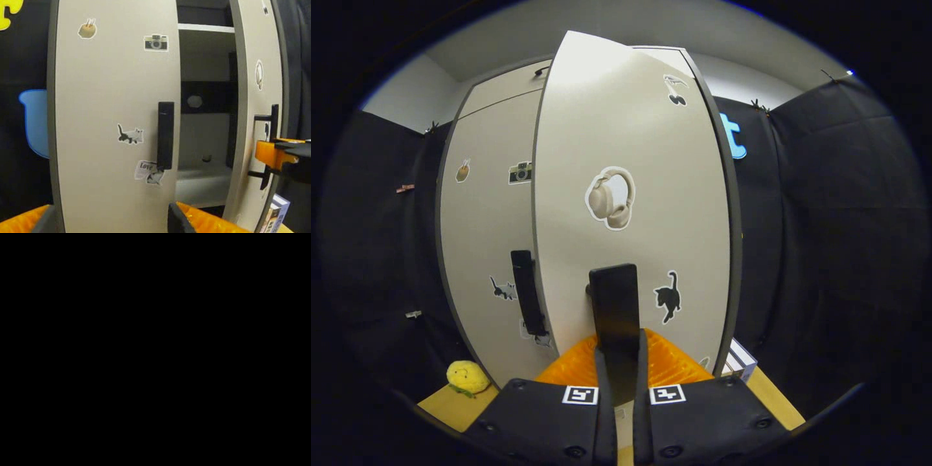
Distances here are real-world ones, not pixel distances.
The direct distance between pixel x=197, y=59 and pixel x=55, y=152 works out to 583 millimeters.
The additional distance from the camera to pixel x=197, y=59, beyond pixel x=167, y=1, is 342 millimeters.
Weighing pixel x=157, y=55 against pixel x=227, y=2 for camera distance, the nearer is pixel x=157, y=55.
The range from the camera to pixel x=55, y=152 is 445 millimeters.
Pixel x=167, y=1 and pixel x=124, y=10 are 96 millimeters apart.
